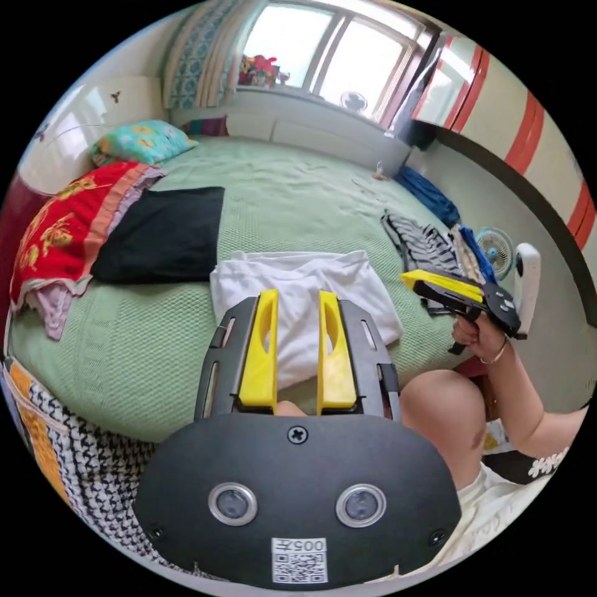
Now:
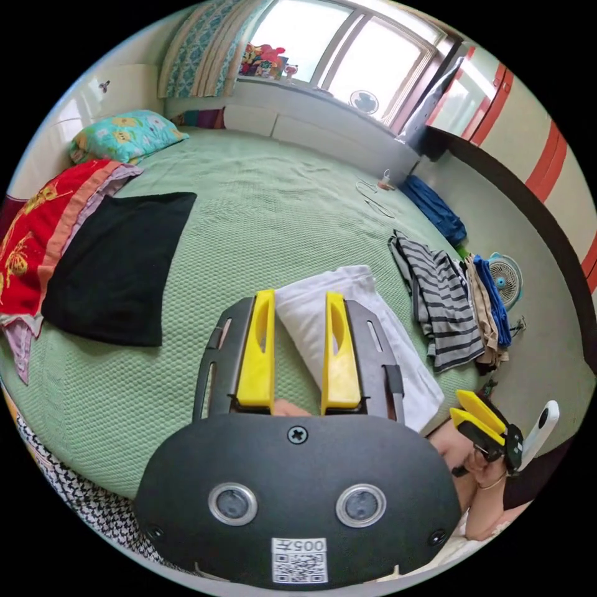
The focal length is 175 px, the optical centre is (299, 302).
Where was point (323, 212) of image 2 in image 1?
[325, 199]
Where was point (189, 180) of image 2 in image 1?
[213, 178]
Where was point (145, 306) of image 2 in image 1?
[204, 253]
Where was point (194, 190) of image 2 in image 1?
[221, 185]
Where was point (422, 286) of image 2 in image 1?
[410, 248]
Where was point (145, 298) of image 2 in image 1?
[204, 249]
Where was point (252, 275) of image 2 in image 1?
[279, 238]
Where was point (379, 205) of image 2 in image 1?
[373, 193]
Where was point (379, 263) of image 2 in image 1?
[373, 233]
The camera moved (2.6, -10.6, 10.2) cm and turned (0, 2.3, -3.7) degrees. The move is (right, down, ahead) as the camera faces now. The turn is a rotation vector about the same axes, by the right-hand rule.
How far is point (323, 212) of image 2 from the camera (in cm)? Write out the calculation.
Match in image 1: (325, 199)
Lens distortion: too large to triangulate
Depth ≈ 47.2 cm
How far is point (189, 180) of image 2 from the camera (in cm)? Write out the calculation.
Match in image 1: (213, 178)
Lens distortion: too large to triangulate
Depth ≈ 38.8 cm
